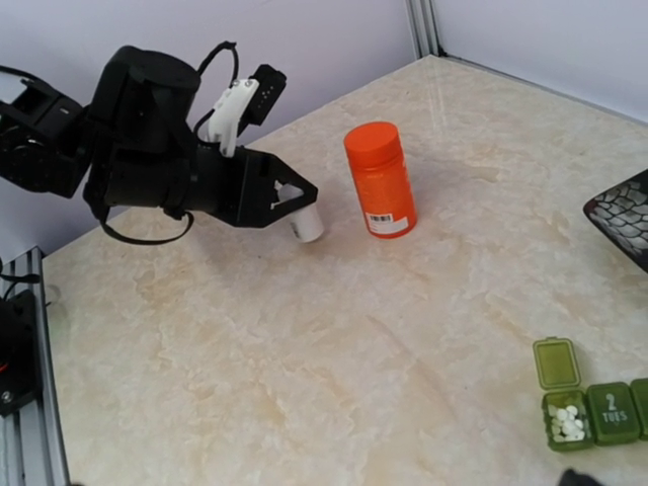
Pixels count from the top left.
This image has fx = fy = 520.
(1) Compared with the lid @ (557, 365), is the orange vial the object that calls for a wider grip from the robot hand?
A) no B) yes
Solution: B) yes
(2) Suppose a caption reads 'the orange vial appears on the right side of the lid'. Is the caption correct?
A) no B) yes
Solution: A) no
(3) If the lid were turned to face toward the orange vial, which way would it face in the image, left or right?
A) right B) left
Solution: B) left
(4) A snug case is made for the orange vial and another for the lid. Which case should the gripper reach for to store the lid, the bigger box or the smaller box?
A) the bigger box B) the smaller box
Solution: B) the smaller box
